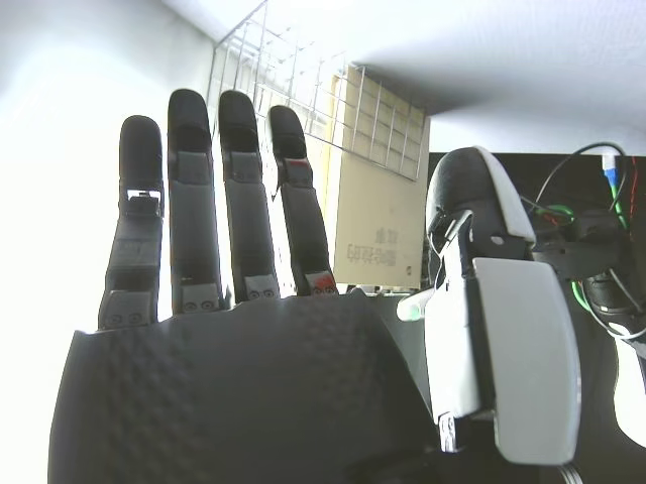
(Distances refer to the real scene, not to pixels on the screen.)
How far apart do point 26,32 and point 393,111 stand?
0.347m

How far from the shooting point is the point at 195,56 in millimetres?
324

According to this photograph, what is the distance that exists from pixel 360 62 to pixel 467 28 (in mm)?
113

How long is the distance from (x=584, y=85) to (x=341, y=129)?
0.246 meters

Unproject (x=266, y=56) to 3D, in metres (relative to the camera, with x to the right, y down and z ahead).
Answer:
(-0.064, -0.225, 0.350)

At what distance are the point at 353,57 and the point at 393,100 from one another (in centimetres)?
7.8

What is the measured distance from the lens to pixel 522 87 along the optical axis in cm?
32.7

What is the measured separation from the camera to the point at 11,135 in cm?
22.0

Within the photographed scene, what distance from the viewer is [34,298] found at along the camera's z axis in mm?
250

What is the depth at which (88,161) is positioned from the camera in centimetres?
26.4

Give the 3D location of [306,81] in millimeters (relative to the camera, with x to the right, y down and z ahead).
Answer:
(-21, -203, 362)

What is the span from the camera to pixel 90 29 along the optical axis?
0.244 m

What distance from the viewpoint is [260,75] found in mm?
357

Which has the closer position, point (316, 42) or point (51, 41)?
point (51, 41)

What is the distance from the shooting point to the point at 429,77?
0.343 metres

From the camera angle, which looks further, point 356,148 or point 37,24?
point 356,148

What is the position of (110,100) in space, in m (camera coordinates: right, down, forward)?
(-0.186, -0.138, 0.268)

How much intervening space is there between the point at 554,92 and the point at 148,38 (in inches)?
15.94

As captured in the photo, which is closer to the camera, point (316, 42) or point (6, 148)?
point (6, 148)

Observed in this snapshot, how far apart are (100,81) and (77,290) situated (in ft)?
0.591

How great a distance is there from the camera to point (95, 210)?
0.275 meters
